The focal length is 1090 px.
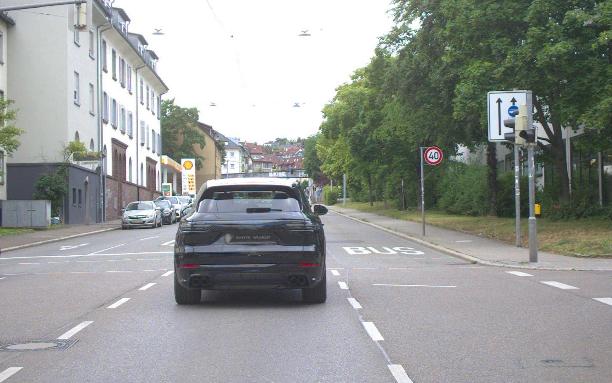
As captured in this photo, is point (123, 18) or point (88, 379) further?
point (123, 18)

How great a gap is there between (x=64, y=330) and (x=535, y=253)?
1581 cm

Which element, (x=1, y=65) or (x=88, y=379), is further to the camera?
(x=1, y=65)

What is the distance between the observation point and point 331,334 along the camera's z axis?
11257mm

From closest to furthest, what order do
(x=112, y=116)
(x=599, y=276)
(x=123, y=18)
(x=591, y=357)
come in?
(x=591, y=357), (x=599, y=276), (x=112, y=116), (x=123, y=18)

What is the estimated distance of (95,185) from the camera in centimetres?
5930

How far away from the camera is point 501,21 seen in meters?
30.3

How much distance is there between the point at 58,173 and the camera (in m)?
52.7

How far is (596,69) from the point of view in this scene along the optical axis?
1084 inches

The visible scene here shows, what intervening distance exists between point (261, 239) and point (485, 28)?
18.3 meters

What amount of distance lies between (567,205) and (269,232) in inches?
1124

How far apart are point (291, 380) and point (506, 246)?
1997cm

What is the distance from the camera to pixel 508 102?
2756cm

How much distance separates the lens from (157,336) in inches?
441

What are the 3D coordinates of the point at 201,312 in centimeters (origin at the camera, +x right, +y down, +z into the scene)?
(-125, 152, 1337)

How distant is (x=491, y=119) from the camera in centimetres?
3247

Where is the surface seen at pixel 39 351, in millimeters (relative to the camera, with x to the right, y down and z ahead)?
(-2453, 1513, 10136)

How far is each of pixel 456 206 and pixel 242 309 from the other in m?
45.1

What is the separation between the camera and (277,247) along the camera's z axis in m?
13.2

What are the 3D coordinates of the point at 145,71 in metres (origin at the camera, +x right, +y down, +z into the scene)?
(-11.39, -8.24, 78.36)

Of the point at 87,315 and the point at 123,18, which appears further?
the point at 123,18

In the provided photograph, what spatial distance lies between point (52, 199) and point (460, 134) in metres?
18.8

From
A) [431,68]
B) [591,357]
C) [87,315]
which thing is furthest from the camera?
[431,68]
